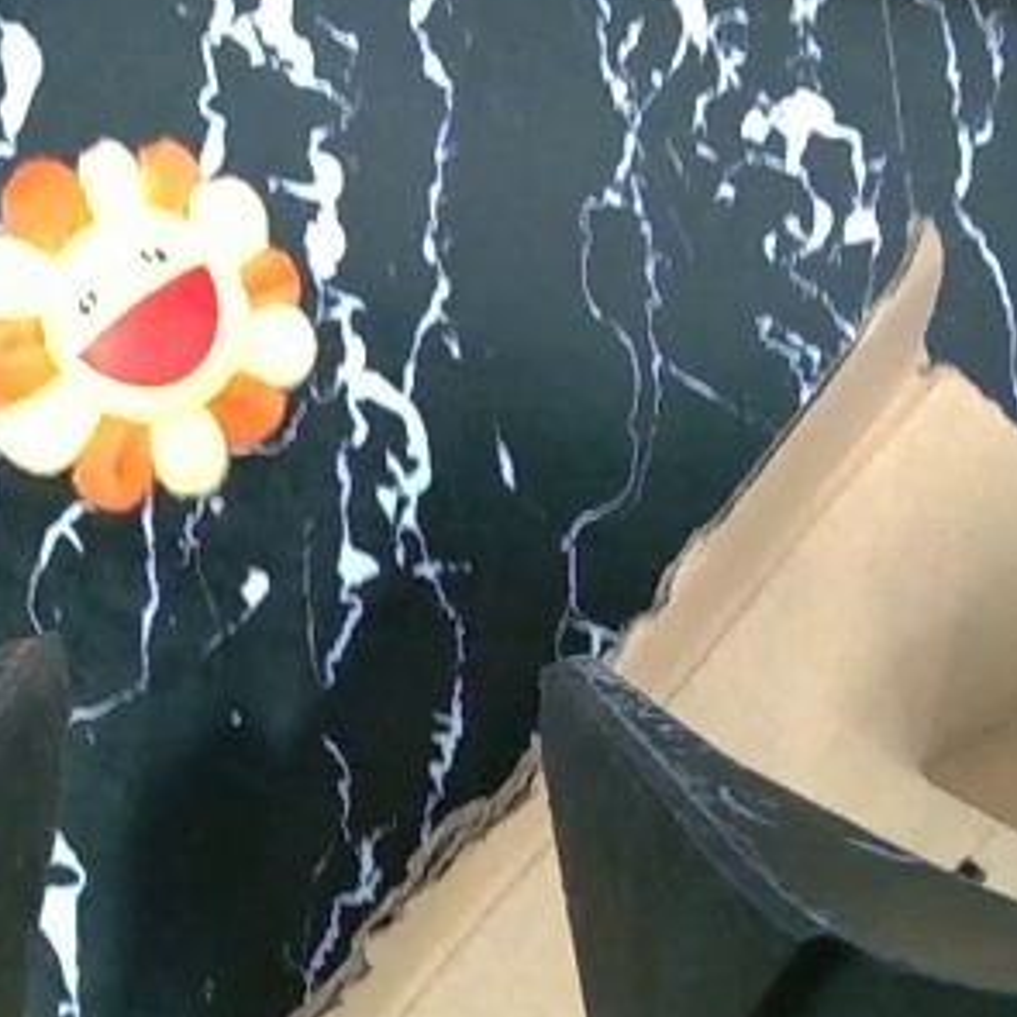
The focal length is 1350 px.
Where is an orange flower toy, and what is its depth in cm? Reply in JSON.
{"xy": [139, 349], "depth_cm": 25.5}
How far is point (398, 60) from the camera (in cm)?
30.4
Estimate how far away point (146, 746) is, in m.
0.26
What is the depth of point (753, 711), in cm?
23.3
